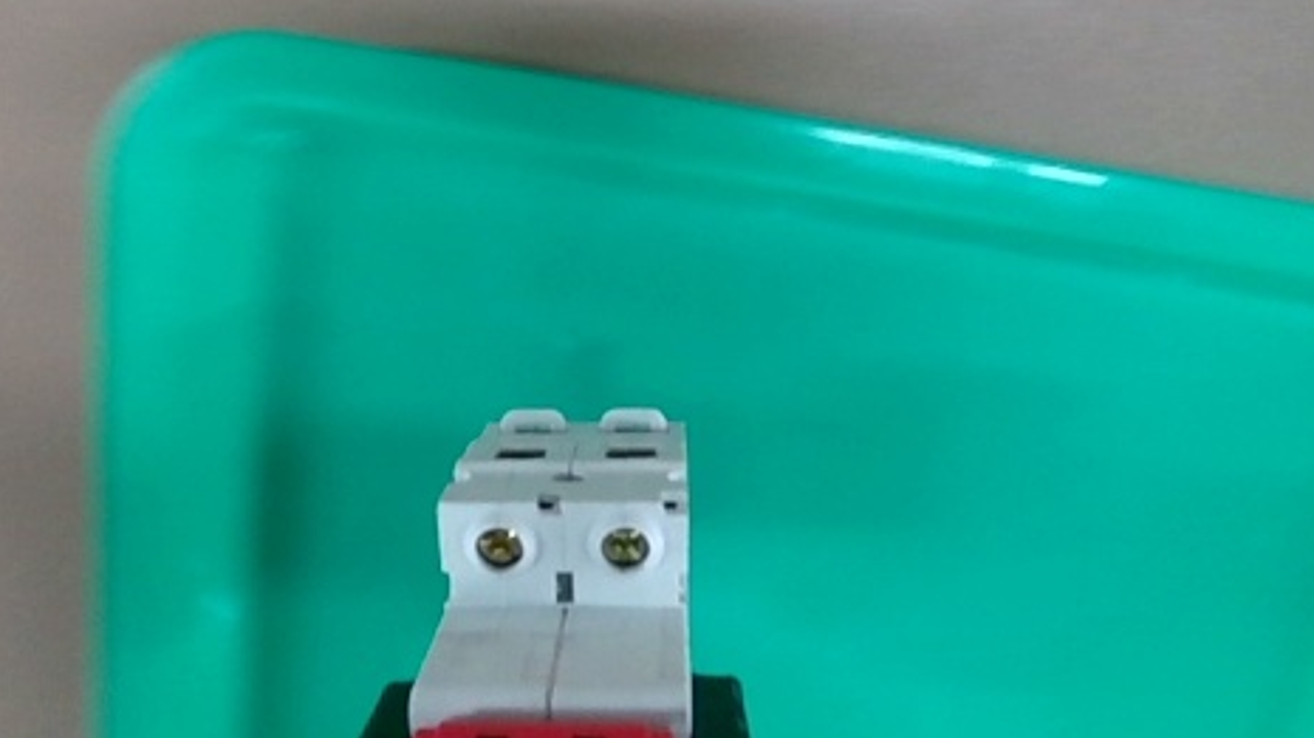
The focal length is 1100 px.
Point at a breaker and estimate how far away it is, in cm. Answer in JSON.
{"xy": [552, 699], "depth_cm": 13.8}
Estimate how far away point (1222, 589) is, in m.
0.271
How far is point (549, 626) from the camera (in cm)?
15.3
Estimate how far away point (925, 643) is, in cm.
28.1
